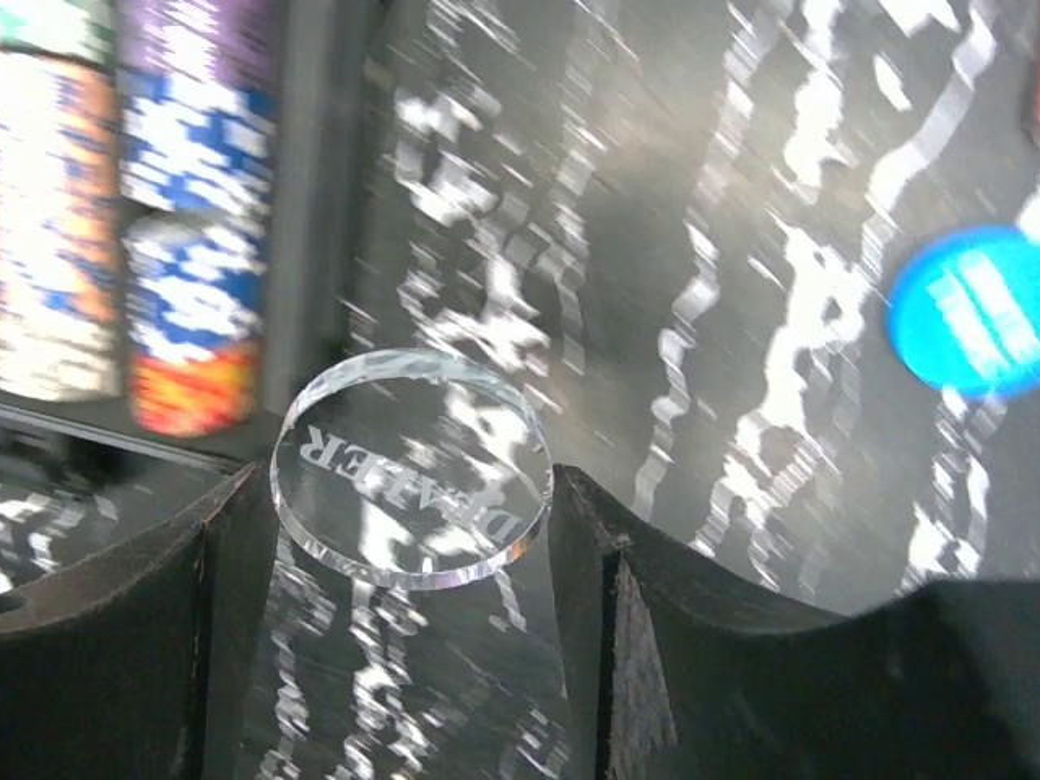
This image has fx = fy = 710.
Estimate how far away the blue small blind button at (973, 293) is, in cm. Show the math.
Actual span ~ 5.4 cm
Endpoints: (936, 240), (1036, 384)
Apparent span = sqrt((1036 - 936)**2 + (384 - 240)**2) = 175 px
Distance from the camera = focal length * actual span / apparent span = 710 * 5.4 / 175 = 21.9 cm
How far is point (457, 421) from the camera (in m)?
0.13
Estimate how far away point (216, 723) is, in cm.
10.1
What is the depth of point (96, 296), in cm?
22.8
